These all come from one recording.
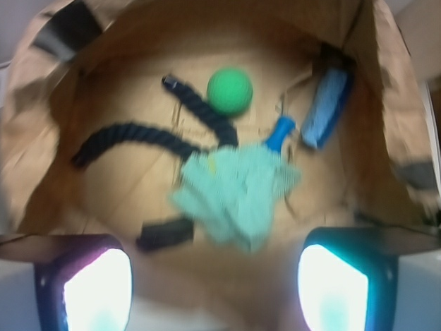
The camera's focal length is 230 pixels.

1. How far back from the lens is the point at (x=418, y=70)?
about 8.7 inches
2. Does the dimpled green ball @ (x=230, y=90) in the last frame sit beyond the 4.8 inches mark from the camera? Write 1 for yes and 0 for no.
1
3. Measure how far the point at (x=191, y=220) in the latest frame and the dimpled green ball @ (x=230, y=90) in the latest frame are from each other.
about 4.9 inches
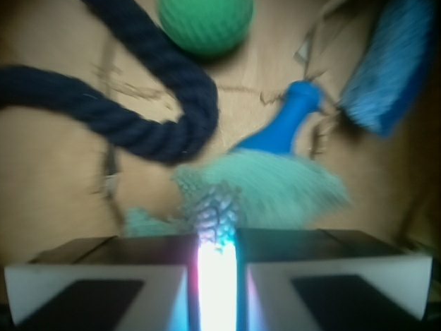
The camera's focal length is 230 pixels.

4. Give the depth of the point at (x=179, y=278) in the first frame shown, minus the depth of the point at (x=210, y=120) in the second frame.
3.3 inches
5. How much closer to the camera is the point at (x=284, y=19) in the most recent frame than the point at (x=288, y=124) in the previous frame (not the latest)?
3.4 inches
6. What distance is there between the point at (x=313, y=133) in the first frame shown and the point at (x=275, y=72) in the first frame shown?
about 3.0 inches
